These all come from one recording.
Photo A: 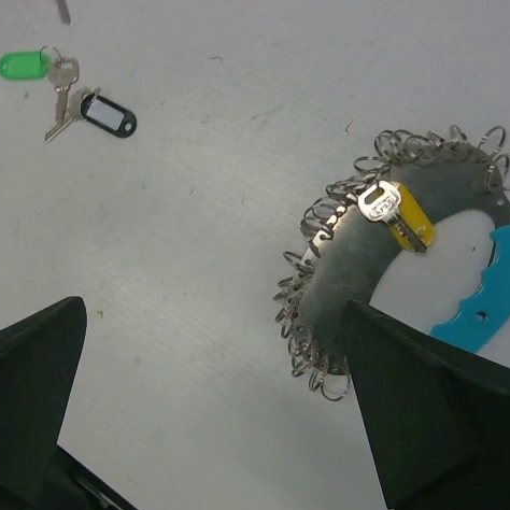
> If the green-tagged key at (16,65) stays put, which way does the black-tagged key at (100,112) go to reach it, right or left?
Left.
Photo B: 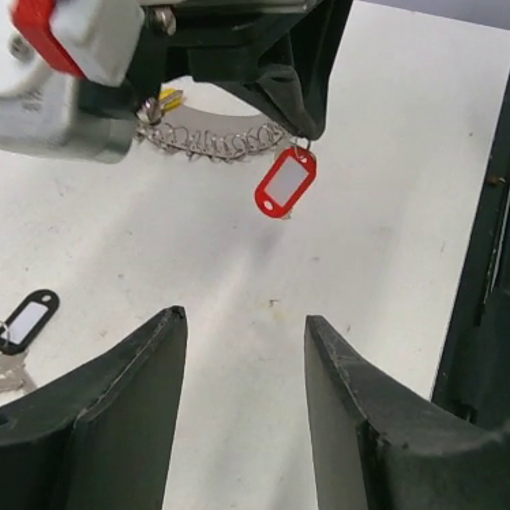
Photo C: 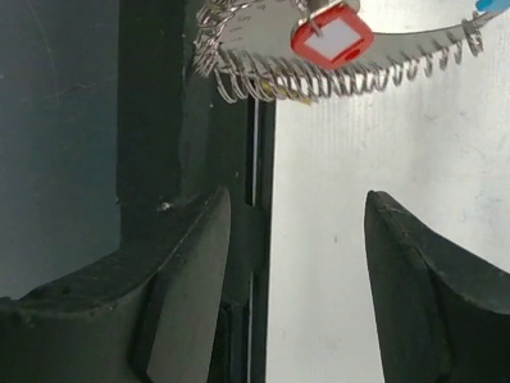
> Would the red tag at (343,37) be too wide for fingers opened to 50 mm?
No.
